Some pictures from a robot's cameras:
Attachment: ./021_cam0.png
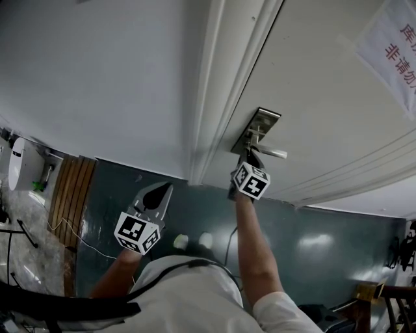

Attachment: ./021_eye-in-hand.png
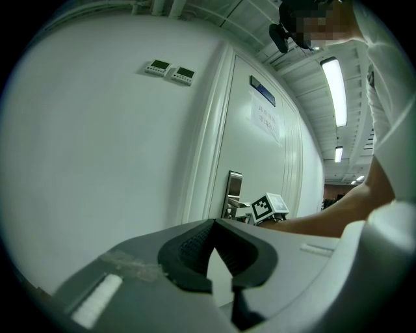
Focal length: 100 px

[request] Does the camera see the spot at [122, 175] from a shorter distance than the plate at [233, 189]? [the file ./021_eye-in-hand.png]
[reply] yes
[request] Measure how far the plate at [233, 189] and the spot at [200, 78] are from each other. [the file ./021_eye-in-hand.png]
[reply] about 49.9 cm
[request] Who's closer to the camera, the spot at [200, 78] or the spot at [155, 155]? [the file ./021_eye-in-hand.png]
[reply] the spot at [155, 155]
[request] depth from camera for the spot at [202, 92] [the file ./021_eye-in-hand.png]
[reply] about 33.4 cm
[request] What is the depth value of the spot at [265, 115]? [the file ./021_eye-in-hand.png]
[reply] about 52.8 cm
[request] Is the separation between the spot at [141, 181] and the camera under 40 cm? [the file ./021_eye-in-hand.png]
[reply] yes
